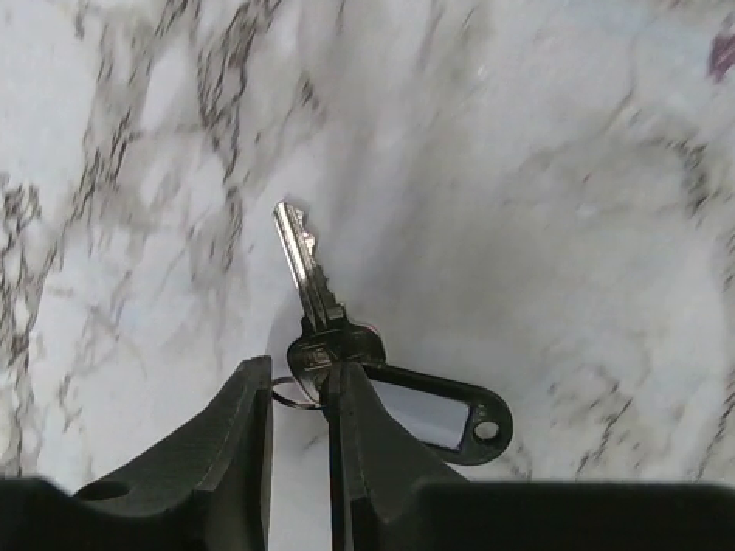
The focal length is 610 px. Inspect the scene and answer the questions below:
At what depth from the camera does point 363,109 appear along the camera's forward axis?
13.9 centimetres

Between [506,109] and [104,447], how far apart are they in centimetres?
14.6

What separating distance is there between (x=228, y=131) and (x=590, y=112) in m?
0.081

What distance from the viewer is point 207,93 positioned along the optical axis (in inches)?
5.64

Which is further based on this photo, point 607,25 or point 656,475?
point 656,475

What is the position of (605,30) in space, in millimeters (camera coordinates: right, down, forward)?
(48, -49, 127)

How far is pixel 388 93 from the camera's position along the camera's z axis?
0.449 ft

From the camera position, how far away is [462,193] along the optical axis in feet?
0.459

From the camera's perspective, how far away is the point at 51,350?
17.0cm

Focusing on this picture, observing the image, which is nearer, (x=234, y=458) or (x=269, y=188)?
(x=234, y=458)

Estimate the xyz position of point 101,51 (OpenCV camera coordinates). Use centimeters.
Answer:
(-6.4, -5.4, 14.5)

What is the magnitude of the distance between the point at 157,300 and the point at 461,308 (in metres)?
0.080

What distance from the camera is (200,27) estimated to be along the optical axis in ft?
0.458

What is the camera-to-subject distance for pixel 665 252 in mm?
136

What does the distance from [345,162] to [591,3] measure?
0.197ft

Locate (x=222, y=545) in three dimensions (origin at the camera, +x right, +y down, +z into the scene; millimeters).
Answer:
(-19, 35, 75)

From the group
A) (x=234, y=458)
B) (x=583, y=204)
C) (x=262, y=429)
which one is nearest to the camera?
(x=234, y=458)

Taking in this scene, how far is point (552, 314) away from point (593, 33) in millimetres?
61

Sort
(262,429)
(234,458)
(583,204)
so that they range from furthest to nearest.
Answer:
(583,204)
(262,429)
(234,458)

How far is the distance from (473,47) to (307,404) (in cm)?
9.5

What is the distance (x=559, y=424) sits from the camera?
0.495ft

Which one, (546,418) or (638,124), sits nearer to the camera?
(638,124)

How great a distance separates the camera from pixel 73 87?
0.148 m
